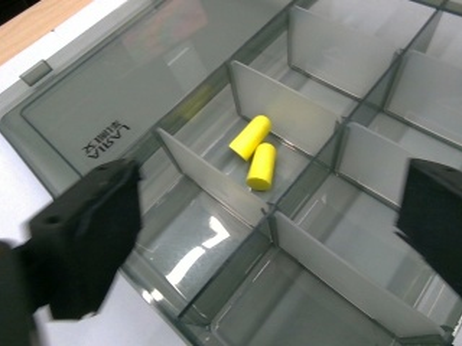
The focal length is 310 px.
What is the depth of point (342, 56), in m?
0.17
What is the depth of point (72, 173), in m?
0.18
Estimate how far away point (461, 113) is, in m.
0.14
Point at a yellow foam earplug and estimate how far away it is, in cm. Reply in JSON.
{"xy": [244, 143], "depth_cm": 15.9}
